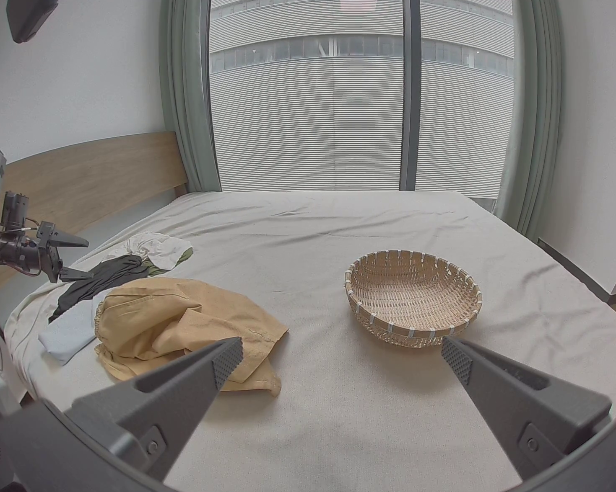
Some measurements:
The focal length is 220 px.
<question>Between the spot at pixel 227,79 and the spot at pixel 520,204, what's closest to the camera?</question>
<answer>the spot at pixel 520,204</answer>
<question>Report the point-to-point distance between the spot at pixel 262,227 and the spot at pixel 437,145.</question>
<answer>~117.6 cm</answer>
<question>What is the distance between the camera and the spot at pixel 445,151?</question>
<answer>~114.8 cm</answer>
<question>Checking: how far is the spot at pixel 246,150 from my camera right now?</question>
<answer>~148.3 cm</answer>
